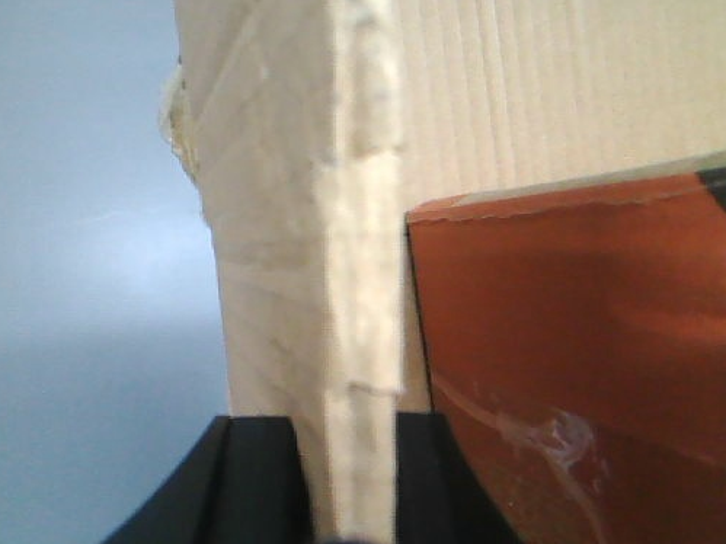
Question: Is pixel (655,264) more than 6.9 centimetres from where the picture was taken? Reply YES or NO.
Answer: YES

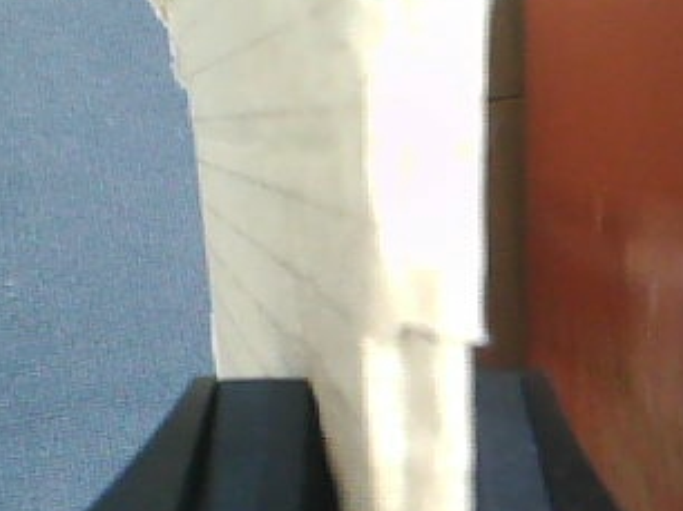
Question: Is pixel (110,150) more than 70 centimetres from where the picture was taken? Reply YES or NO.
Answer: NO

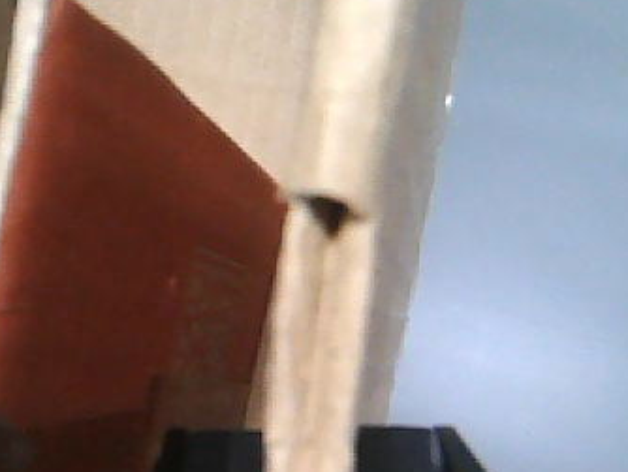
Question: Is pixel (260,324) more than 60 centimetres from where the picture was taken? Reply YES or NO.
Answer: NO

